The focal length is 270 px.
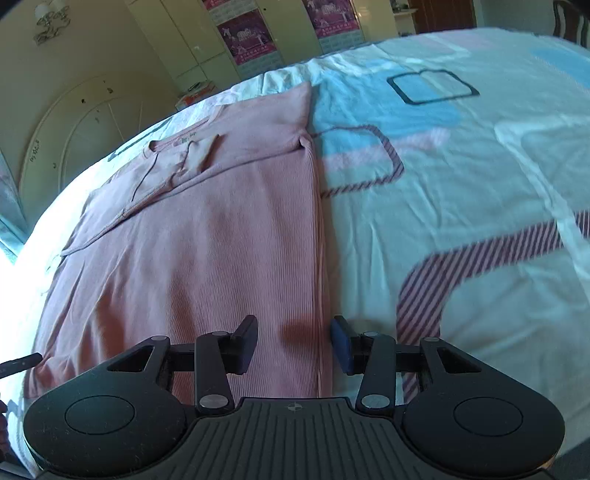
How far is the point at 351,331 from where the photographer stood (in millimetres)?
109

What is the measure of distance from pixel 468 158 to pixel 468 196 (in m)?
0.048

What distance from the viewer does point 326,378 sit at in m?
0.146

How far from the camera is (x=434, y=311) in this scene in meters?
0.148

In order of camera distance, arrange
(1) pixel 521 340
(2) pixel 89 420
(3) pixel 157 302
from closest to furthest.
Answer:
(2) pixel 89 420 < (1) pixel 521 340 < (3) pixel 157 302

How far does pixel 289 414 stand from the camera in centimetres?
5.4

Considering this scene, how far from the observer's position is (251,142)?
1.078 feet

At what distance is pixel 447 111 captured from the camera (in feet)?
0.803

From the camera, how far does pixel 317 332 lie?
0.162 metres

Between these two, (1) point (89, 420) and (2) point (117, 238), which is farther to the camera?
(2) point (117, 238)

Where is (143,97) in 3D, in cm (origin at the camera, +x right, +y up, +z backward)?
(-113.9, 118.7, -159.3)

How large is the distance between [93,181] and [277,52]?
209.5 centimetres

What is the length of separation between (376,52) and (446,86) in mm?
222

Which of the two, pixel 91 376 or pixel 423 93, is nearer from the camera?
pixel 91 376

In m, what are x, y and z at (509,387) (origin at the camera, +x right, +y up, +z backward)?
(0.056, -0.035, -0.050)

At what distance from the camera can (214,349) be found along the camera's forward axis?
84 millimetres

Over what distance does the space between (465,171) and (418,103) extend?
0.444ft

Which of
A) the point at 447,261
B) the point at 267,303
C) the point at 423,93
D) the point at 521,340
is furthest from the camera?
the point at 423,93

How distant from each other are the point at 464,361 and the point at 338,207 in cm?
17.1

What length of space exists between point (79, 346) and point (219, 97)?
1.880 feet

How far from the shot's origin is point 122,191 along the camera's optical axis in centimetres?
41.3

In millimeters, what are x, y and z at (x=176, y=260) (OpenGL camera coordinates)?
(-115, -5, -249)

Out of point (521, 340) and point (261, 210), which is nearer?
point (521, 340)
